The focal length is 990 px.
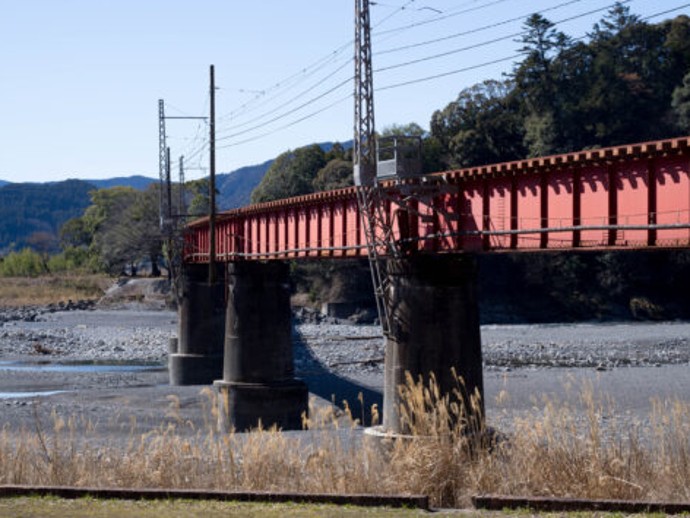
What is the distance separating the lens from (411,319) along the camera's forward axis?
76.0 ft

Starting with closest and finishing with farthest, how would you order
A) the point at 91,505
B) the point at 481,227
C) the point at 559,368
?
the point at 91,505 < the point at 481,227 < the point at 559,368

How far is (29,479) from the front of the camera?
50.9 feet

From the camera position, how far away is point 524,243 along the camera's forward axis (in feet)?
71.7

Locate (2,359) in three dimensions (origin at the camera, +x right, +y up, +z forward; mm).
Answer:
(-20377, -5953, 59322)

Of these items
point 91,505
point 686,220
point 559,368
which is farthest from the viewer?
point 559,368

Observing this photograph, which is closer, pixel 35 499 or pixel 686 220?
pixel 35 499

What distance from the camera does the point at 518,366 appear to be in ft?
166

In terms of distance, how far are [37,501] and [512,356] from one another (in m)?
44.0

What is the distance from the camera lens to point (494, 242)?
74.8ft

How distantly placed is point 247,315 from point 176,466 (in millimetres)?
22570

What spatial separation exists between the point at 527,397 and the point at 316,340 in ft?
105

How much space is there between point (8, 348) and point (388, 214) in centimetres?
4714

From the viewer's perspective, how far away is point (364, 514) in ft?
41.3

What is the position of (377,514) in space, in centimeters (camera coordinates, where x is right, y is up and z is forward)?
(42, -324, 1257)

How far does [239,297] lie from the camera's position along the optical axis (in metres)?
38.3

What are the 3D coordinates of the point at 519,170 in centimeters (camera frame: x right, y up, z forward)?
(382, 193, 2150)

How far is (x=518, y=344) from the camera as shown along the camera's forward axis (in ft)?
204

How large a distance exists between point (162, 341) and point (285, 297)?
33.3 meters

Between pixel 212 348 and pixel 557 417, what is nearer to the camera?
pixel 557 417

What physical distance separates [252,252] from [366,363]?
1451cm

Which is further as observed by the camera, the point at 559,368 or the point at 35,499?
the point at 559,368

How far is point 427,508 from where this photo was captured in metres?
12.9
